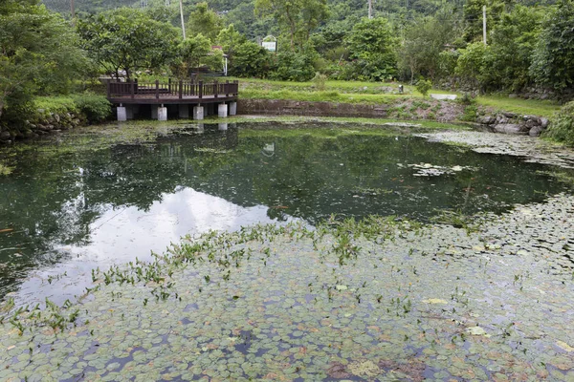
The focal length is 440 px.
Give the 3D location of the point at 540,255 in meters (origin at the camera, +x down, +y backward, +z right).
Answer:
(0.99, -6.71, 3.87)

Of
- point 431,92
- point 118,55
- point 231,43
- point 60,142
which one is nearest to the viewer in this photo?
point 60,142

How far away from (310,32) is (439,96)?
22.0 meters

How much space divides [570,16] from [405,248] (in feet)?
59.3

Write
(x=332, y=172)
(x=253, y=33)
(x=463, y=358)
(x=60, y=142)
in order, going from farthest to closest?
(x=253, y=33) → (x=60, y=142) → (x=332, y=172) → (x=463, y=358)

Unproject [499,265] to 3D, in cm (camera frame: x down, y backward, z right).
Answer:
(108, -633, 307)

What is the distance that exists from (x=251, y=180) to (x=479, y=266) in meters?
6.28

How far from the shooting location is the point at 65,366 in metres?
3.92

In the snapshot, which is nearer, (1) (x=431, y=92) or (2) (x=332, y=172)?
(2) (x=332, y=172)

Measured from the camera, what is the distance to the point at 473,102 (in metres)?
26.1

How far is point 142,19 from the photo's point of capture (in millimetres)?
23344

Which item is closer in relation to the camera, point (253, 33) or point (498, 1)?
point (498, 1)

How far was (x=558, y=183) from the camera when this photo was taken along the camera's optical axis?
11.5 metres

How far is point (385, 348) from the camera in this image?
4.34 metres

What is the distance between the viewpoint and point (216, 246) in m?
6.95

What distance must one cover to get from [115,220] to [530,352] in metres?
6.88

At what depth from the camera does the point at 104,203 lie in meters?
9.11

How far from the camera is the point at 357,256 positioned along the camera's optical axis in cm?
661

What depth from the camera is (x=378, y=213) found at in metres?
8.78

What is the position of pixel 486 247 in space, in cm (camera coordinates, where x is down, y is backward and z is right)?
(91, -702, 319)

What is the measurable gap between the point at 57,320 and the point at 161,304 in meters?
1.07

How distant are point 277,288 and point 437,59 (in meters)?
31.1

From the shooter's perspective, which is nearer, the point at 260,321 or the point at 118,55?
the point at 260,321
